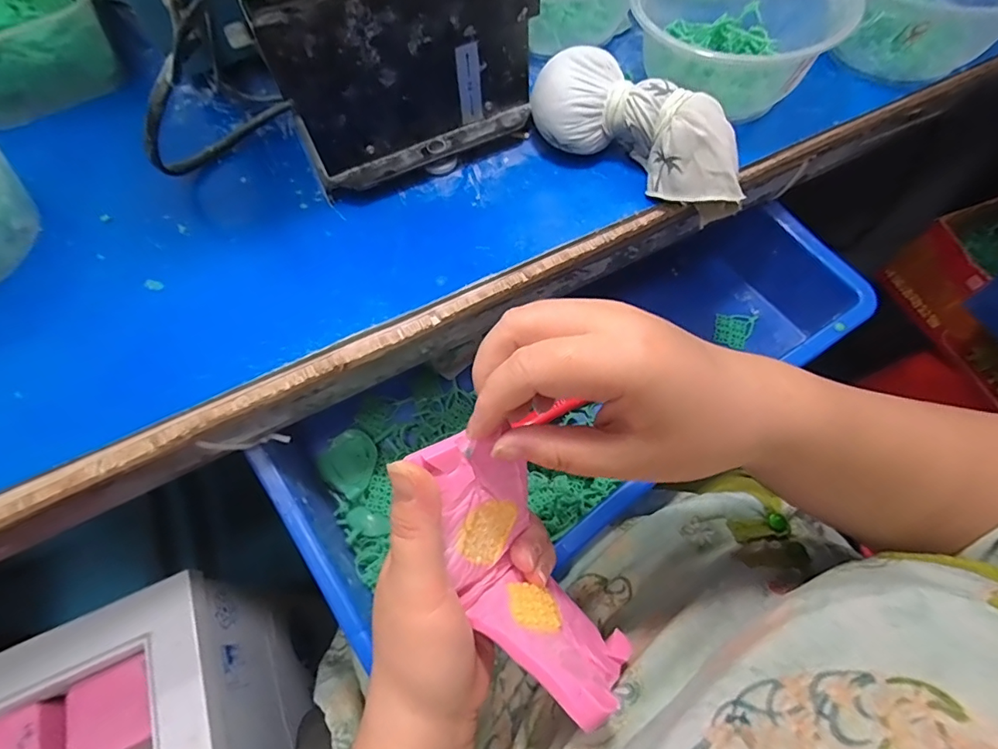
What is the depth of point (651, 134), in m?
0.29
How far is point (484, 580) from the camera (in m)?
0.19
